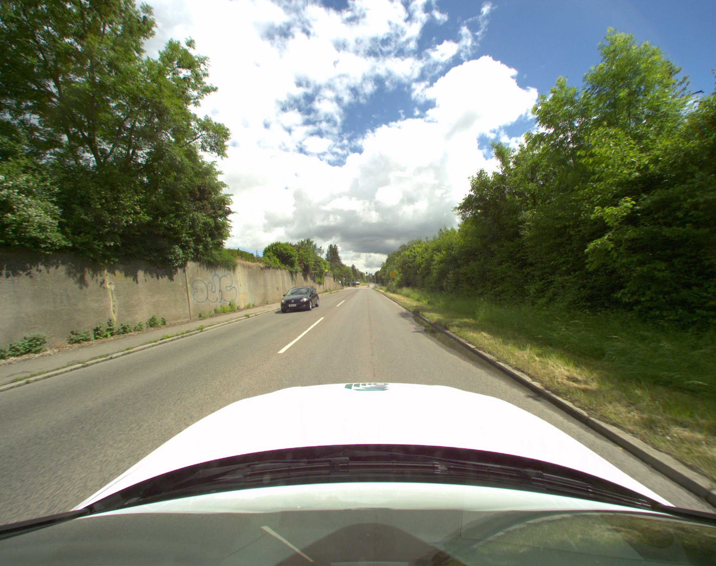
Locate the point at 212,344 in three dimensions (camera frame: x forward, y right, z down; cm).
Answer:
(742, -417, 172)

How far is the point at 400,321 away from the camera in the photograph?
10.7 meters

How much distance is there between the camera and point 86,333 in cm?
796

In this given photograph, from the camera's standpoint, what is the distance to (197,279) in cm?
1370

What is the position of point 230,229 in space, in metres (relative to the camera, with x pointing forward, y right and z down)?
(16.38, -8.10, -3.15)

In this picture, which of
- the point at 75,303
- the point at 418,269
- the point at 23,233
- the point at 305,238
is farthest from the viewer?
the point at 305,238

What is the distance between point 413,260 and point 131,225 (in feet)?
99.2

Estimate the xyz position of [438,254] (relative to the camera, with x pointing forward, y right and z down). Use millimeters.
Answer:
(24590, 6892, -2461)

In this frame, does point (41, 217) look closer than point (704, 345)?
No

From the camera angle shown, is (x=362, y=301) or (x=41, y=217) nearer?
(x=41, y=217)

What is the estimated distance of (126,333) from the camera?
916 centimetres

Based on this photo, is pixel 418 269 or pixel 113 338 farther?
pixel 418 269

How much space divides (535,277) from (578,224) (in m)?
4.47

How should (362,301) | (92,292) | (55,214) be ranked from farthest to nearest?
(362,301) → (92,292) → (55,214)

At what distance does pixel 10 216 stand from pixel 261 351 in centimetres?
657

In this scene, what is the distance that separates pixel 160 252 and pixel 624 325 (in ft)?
51.7

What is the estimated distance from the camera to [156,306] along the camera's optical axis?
10.9m

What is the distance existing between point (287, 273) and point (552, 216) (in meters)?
26.2

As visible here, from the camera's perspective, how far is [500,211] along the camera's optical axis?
43.5 ft

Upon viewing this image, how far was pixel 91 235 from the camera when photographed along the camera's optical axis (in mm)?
8687

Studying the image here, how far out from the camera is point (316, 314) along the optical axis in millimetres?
13519

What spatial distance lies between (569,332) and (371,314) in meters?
8.11

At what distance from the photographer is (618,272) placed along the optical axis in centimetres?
608
